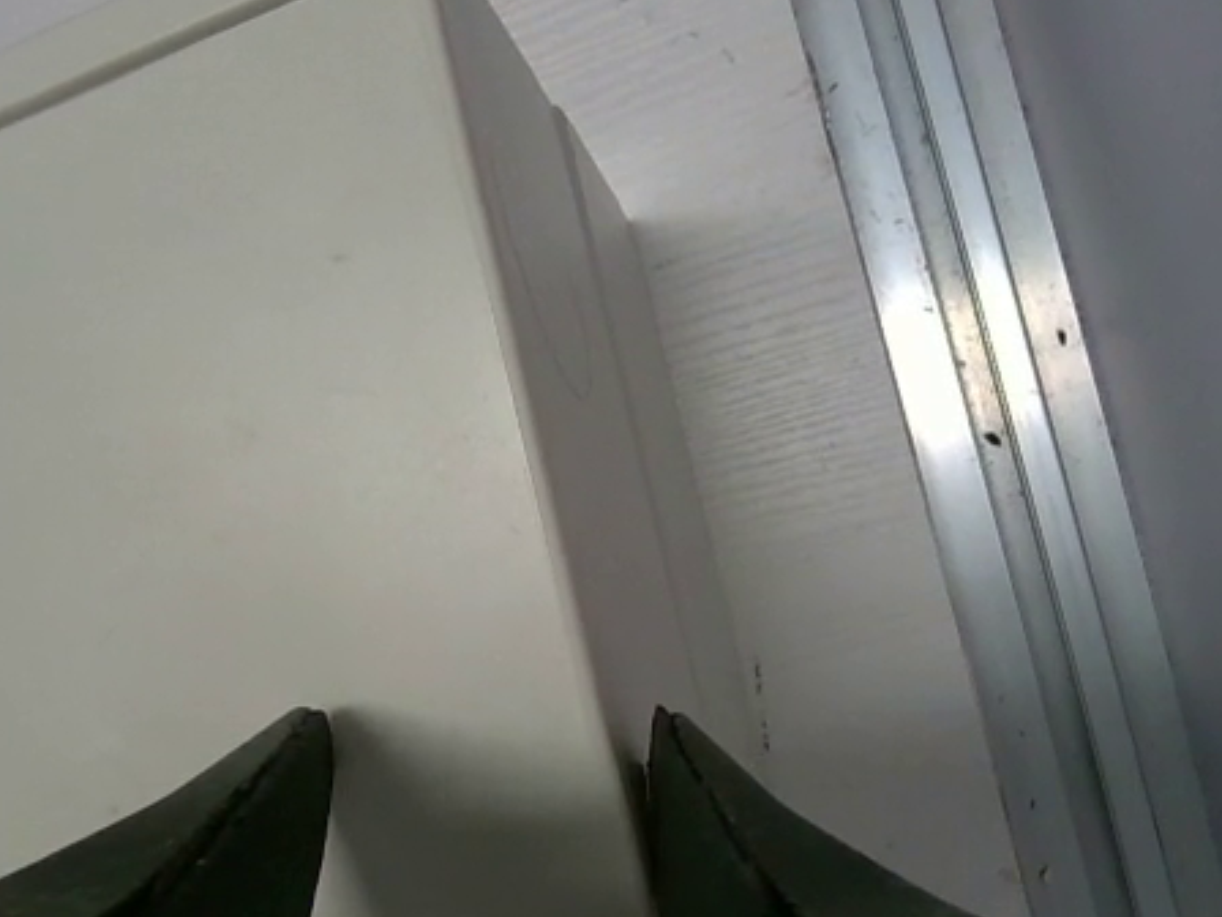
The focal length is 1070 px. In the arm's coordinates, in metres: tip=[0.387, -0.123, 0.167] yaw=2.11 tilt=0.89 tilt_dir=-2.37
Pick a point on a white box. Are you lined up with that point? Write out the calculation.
White box: at (184, 380)
Going straight down, the gripper lands at: (487, 735)
Error right in the picture ≈ -0.044 m
Error up in the picture ≈ 0.050 m
Picture right, in the arm's axes = (cos(yaw), sin(yaw)) = (cos(2.11), sin(2.11)) = (-0.513, 0.858)
Picture up, in the arm's axes = (-sin(yaw), cos(yaw)) = (-0.858, -0.513)
Move = error right × picture right + error up × picture up = -0.044 × (-0.513, 0.858) + 0.050 × (-0.858, -0.513) = (-0.020, -0.063) m
New position = tip + move = (0.387, -0.123) + (-0.020, -0.063) = (0.367, -0.186) m
Distance to move = √((-0.020)² + (-0.063)²) = 0.066 m
Lined up (within 0.02 m)? 0.066 ≥ 0.02, so no
